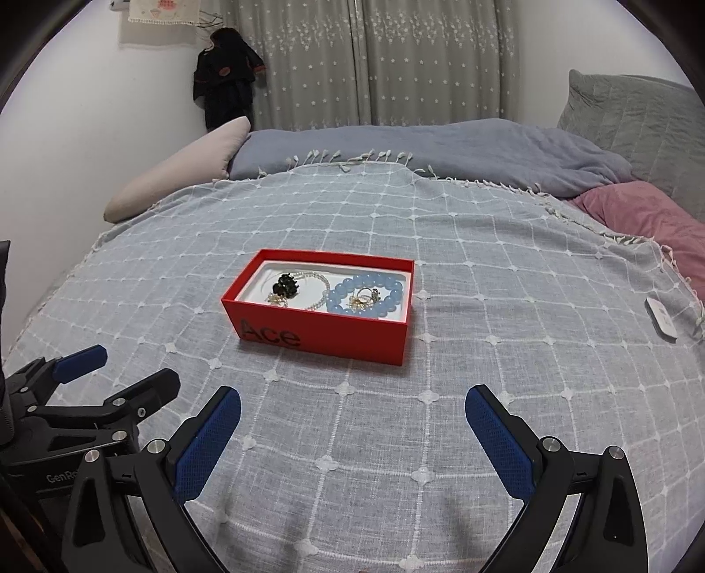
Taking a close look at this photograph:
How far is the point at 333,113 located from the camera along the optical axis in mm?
1805

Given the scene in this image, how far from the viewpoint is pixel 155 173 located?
0.71 metres

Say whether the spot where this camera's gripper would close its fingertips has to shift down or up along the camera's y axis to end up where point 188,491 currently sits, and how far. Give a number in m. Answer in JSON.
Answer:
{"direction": "down", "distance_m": 0.018}

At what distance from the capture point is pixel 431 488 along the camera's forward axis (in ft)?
0.53

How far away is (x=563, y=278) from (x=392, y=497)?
1.254ft

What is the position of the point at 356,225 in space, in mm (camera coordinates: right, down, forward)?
(4, -147, 453)

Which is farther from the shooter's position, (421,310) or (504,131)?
(504,131)

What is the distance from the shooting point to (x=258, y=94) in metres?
1.70

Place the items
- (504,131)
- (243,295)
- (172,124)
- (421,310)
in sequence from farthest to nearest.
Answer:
(172,124) → (504,131) → (421,310) → (243,295)

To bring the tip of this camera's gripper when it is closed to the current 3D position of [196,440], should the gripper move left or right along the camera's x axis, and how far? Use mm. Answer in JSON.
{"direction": "left", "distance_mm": 51}

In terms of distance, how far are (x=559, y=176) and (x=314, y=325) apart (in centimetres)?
88.0

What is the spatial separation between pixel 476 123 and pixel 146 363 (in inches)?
56.16

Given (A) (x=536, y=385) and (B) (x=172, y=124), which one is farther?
(B) (x=172, y=124)

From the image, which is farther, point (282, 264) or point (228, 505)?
point (282, 264)

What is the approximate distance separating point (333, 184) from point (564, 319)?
590 mm

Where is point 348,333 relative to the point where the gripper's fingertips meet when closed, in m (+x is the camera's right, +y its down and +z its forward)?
(-0.005, -0.017, 0.101)

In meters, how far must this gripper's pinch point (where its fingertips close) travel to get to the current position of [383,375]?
0.12

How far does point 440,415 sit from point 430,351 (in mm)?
68

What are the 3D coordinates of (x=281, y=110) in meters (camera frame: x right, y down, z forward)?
(-0.619, -1.711, 1.802)

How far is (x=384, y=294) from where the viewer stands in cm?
26.0

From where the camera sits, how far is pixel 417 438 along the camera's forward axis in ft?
0.63

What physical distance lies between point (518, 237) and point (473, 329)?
0.25 m

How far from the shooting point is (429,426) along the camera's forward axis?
0.648ft

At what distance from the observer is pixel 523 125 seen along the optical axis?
86.5 centimetres

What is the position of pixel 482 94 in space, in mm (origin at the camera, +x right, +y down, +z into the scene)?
(1050, -1771, 1506)

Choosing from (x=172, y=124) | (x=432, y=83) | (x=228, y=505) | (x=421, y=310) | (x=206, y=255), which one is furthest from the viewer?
(x=432, y=83)

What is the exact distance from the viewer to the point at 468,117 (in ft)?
5.52
